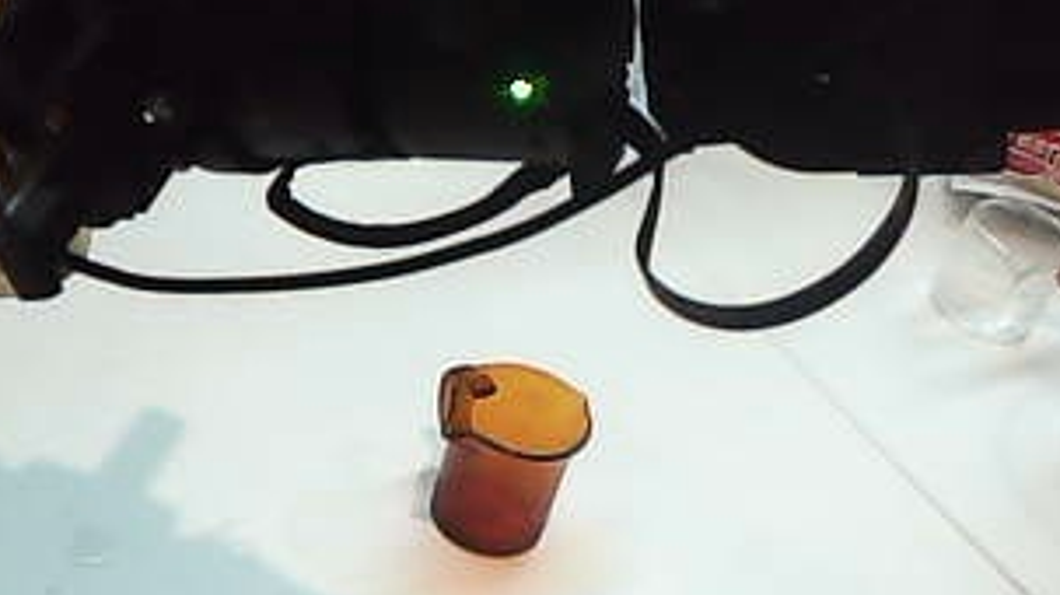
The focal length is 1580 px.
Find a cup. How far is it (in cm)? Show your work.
Location: (516, 421)
Edge pixels: (505, 555), (516, 367)
Size in the image = √((516 − 505)² + (555 − 367)²) = 188 px
True size ≈ 7.9 cm
Depth = focal length × true size ÷ size in the image = 1580 × 7.9 ÷ 188 = 66.4 cm
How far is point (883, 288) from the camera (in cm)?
89.0
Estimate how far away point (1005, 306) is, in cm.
87.4
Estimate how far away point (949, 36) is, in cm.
33.2
